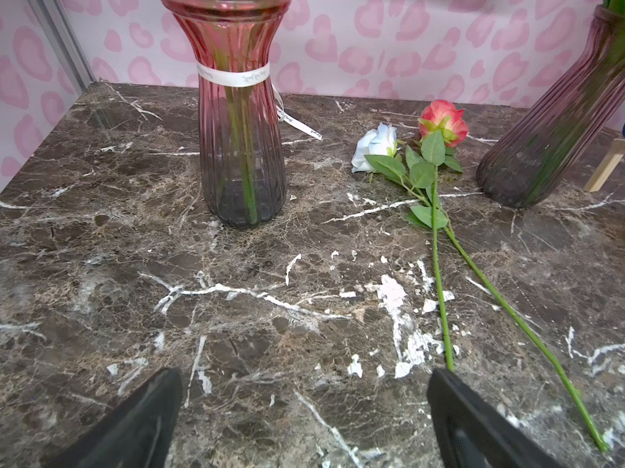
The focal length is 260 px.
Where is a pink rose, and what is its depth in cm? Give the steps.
Location: (441, 116)
Edge pixels: (421, 114), (468, 131)
Span in the image = √((468 - 421)² + (131 - 114)²) = 50 px
Actual span ≈ 8.4 cm
Distance from the camera = focal length · actual span / span in the image = 260 · 8.4 / 50 = 43.7 cm
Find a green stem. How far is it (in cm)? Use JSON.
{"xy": [449, 229], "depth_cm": 36.1}
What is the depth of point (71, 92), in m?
0.490
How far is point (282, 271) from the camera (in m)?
0.299
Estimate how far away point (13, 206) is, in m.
0.317
